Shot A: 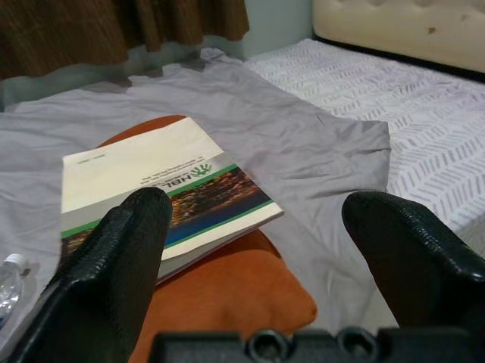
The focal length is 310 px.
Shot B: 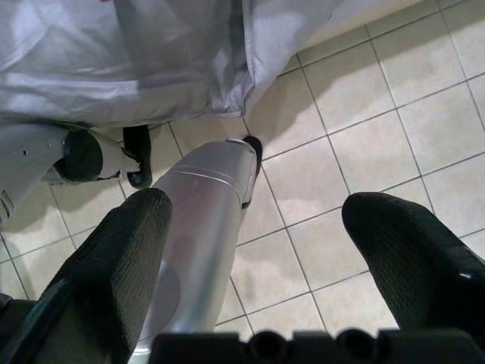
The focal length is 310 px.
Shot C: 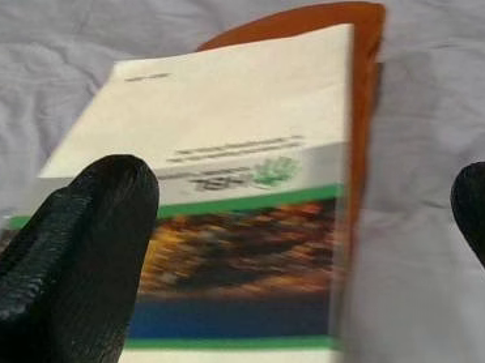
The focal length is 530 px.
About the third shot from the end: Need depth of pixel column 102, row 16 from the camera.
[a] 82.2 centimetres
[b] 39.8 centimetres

a

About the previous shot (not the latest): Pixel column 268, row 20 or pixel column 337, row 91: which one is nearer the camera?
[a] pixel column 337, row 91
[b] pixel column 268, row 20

b

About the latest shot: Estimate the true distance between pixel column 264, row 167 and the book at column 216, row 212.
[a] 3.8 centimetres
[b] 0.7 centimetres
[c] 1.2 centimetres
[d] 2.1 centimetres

a

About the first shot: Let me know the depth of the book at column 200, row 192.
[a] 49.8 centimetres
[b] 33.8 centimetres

b

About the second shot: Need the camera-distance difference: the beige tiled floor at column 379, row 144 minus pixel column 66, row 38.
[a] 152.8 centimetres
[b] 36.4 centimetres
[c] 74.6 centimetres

b

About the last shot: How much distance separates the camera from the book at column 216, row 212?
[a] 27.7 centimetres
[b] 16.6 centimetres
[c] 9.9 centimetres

a

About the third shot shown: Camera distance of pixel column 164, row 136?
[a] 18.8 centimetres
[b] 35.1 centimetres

b

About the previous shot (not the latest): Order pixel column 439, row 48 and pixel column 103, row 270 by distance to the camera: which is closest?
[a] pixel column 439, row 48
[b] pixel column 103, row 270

b

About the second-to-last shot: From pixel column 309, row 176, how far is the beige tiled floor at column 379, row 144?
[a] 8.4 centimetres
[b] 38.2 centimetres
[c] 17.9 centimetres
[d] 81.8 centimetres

c

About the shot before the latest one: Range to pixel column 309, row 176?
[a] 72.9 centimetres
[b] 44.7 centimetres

a

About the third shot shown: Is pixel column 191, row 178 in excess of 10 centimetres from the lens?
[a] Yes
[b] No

a

